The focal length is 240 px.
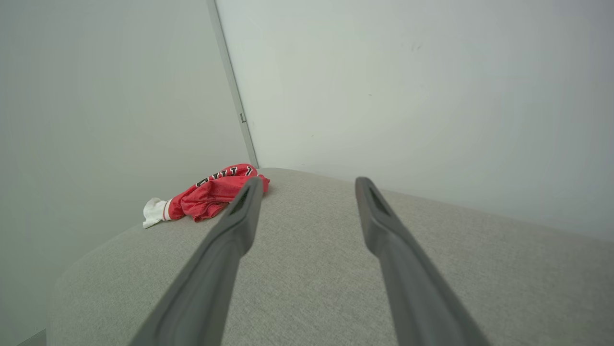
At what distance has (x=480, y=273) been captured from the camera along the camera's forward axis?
246 mm

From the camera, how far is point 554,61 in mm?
350

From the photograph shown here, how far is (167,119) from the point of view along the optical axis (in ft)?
2.458

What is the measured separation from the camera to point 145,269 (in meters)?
0.340

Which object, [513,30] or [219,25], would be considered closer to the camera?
[513,30]

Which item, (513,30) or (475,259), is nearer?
(475,259)

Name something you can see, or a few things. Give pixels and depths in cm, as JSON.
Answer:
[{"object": "garment", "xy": [211, 194], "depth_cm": 44.1}]

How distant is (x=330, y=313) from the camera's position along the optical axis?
0.757 ft

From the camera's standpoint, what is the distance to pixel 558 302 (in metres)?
0.202

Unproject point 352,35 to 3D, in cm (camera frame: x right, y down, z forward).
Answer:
(11.2, -32.3, 55.1)

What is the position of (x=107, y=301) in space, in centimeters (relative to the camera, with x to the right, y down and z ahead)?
(-26.7, 17.5, 30.3)

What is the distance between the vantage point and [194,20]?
75.9 centimetres

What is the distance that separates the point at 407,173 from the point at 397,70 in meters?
0.245

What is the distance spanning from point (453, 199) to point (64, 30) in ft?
3.371

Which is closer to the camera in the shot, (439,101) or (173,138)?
(439,101)

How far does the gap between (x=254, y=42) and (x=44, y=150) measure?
0.645 meters

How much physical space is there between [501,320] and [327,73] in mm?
602

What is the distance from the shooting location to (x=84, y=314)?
0.958 ft
